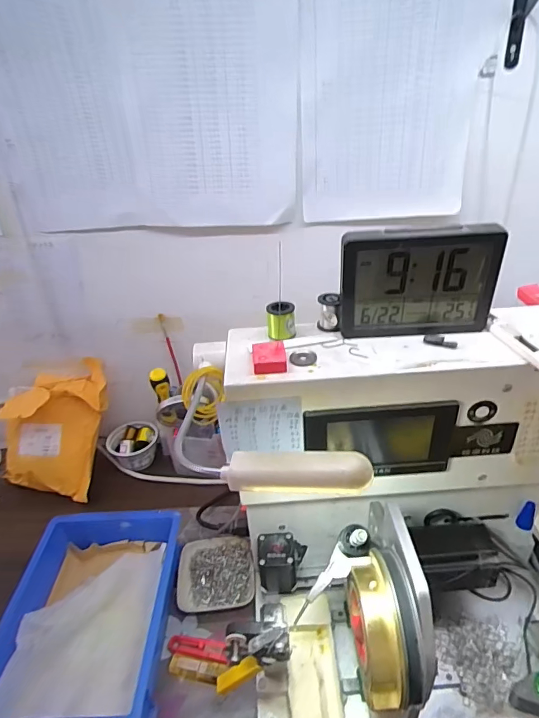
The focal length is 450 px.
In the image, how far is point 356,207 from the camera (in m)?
0.618

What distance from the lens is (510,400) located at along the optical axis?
400mm

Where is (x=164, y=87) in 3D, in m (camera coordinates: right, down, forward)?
(-0.123, -0.318, 0.526)

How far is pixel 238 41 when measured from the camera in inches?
20.22

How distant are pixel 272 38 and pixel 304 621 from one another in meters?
0.669

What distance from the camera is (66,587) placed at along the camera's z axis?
2.003 feet

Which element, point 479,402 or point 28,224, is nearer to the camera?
point 479,402

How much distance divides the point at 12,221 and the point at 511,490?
0.719m

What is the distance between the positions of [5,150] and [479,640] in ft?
2.629

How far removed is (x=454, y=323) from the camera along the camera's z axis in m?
0.419

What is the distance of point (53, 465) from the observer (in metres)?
0.758

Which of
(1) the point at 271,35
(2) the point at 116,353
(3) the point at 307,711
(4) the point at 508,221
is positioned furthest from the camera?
(2) the point at 116,353

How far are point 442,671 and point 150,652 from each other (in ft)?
1.003

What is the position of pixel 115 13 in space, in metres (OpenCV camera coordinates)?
(-0.169, -0.381, 0.496)

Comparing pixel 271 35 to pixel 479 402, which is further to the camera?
pixel 271 35

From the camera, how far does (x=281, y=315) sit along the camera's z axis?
0.430m

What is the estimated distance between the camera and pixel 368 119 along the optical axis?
22.00 inches

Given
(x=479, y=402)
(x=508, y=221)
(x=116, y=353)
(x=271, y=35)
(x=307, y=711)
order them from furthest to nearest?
(x=116, y=353) → (x=508, y=221) → (x=271, y=35) → (x=307, y=711) → (x=479, y=402)

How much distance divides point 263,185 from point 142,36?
8.23 inches

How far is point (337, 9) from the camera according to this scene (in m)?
0.499

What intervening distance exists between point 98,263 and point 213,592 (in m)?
0.476

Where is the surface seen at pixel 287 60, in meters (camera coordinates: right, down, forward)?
(0.021, -0.347, 0.522)
